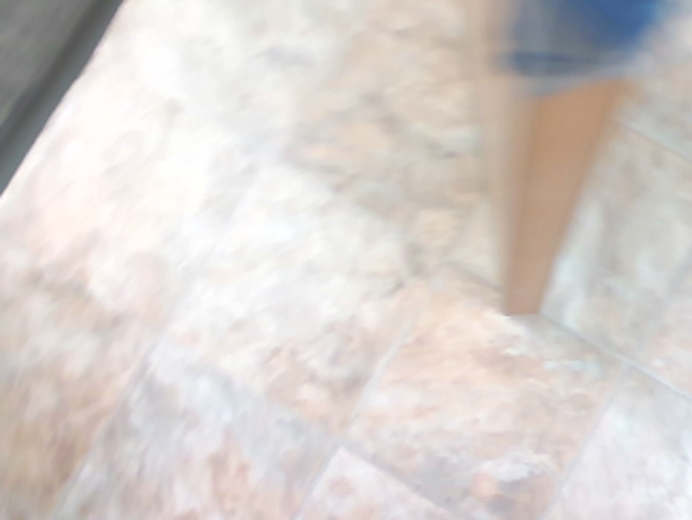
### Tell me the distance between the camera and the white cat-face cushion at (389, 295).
Not in the image

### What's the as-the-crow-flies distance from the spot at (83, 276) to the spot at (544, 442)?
Around 0.47 metres

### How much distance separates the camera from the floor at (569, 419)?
Around 1.20 metres

